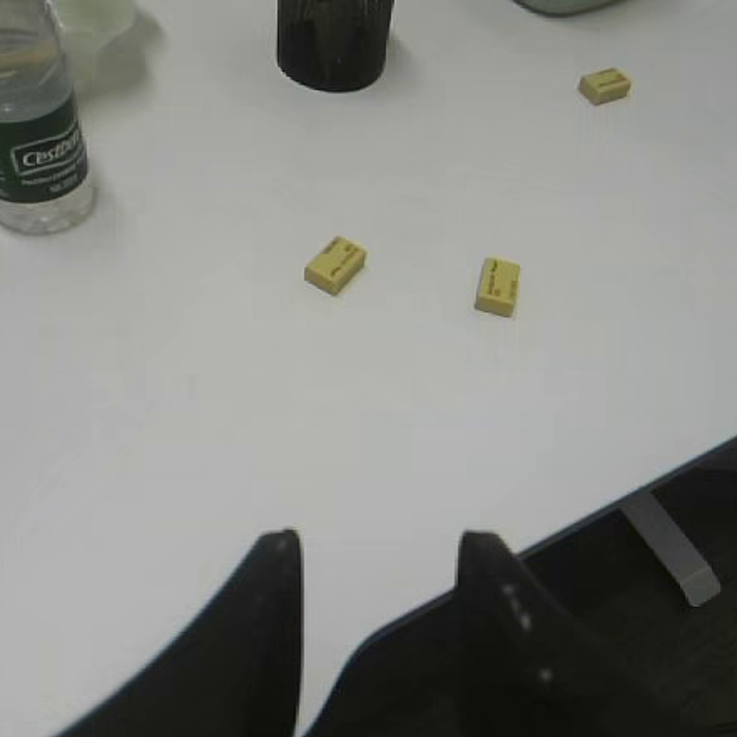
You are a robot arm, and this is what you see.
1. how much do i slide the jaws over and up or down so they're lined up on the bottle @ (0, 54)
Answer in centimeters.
16.8 centimeters left, 7.4 centimeters up
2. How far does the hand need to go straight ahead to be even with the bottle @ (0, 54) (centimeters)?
Around 30.4 centimeters
